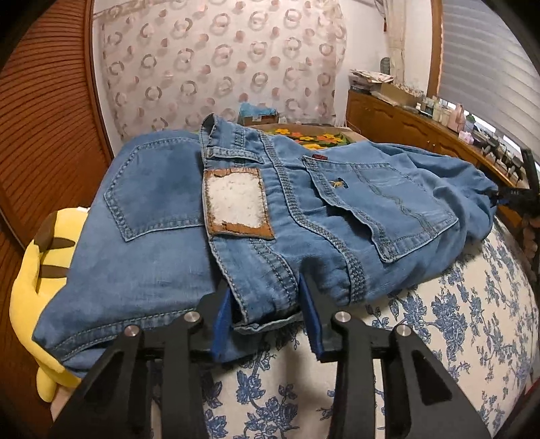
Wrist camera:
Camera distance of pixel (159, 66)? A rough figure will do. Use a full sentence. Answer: Along the camera's viewing axis, pixel (159, 66) is 1.15 m out.
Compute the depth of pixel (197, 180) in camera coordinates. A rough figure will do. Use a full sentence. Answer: From the lens, pixel (197, 180) is about 0.18 m away.
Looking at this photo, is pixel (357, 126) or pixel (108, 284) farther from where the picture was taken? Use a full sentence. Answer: From the camera's viewpoint, the farther of pixel (357, 126) and pixel (108, 284) is pixel (357, 126).
